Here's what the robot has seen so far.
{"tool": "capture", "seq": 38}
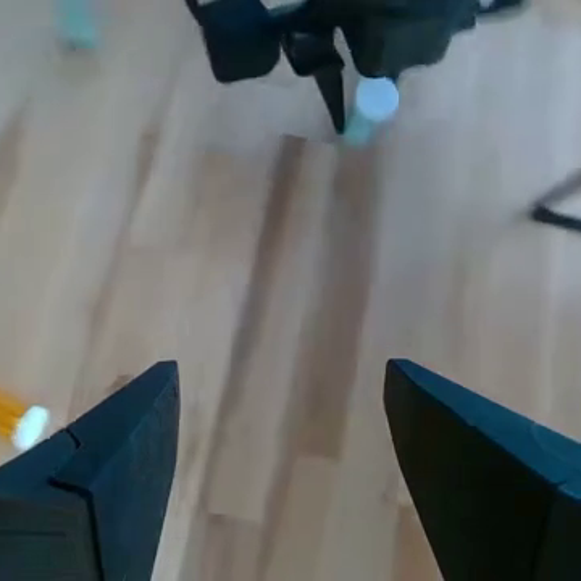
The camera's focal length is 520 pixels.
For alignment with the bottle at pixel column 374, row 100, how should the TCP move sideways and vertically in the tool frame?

right: 7.5 cm, up: 5.4 cm

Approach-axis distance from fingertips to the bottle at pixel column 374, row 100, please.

26.7 cm

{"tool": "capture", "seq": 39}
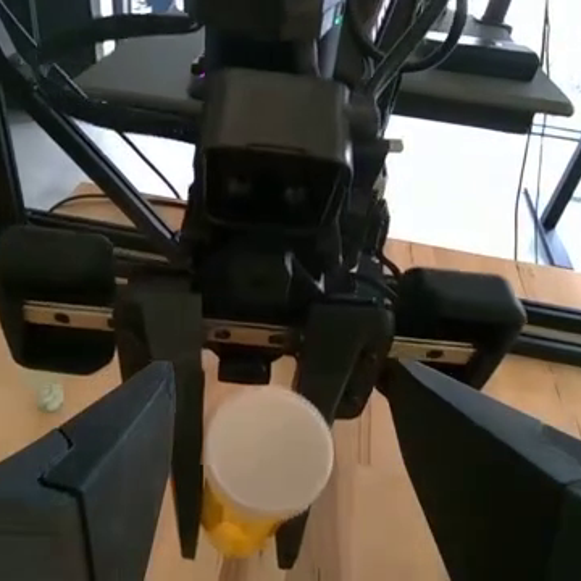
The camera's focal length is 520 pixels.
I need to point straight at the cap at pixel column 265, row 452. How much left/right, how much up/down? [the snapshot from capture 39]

left: 0.6 cm, down: 1.0 cm

